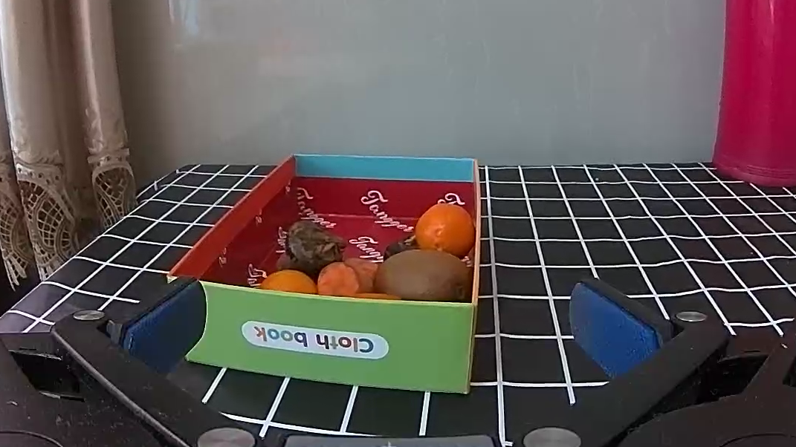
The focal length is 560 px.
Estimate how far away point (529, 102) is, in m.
0.676
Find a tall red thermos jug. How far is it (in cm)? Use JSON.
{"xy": [776, 53], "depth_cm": 51.5}
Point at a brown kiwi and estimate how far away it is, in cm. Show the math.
Location: (412, 274)
Edges: (376, 273), (471, 276)
Size in pixels = √((471 - 376)² + (276 - 273)²) = 95 px
Actual size ≈ 5.9 cm
Depth = focal length · actual size / size in pixels = 560 · 5.9 / 95 = 34.8 cm
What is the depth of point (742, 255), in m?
0.402
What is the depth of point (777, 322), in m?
0.304
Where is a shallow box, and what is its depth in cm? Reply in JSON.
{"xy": [409, 344], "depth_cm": 27.1}
